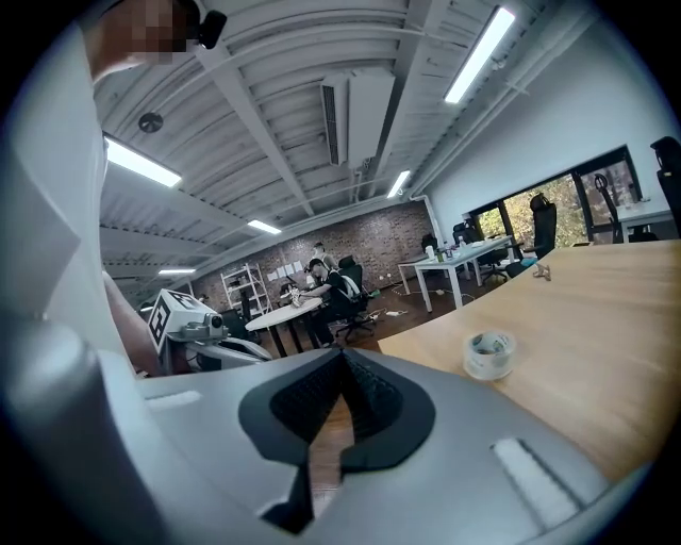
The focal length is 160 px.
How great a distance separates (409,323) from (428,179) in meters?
3.098

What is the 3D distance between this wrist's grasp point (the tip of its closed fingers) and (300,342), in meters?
2.763

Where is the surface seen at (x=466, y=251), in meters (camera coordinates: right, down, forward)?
(1.332, -0.204, 1.474)

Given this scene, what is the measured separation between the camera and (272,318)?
63.72 inches

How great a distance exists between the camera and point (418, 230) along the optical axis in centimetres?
424.3

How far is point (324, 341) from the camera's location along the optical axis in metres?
1.891

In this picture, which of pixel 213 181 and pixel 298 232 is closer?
pixel 213 181

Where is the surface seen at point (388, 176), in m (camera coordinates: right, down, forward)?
(1.109, -2.273, 3.462)

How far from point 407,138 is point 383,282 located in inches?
134.49

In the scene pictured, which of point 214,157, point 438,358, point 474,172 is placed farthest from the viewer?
point 474,172

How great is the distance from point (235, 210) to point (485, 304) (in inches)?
151.54

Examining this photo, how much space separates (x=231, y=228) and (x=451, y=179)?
506.3cm

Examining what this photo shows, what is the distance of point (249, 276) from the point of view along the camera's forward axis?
3892mm

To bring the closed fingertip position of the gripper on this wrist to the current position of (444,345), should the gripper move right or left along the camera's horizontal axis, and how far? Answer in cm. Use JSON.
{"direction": "right", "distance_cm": 27.3}

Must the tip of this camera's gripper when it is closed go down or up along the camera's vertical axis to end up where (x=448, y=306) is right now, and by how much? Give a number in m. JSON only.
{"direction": "down", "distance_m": 0.453}

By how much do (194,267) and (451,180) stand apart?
304.30 inches

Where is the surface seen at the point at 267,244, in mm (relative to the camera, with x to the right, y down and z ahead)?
(-2141, -752, 4304)

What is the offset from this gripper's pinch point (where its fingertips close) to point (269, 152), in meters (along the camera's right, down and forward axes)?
(-0.853, -1.443, 1.441)

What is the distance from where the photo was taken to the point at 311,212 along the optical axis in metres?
3.807

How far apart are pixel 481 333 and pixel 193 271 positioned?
6.589 meters

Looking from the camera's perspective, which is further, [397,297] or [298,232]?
[298,232]

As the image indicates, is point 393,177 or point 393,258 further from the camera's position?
point 393,258

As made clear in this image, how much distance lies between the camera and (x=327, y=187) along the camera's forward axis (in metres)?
3.332

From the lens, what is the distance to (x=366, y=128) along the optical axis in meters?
1.548

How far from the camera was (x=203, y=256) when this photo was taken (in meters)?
3.689

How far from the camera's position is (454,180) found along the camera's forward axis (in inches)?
113.03

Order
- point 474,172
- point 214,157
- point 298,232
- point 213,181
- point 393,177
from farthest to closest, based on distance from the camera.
1. point 298,232
2. point 393,177
3. point 474,172
4. point 213,181
5. point 214,157
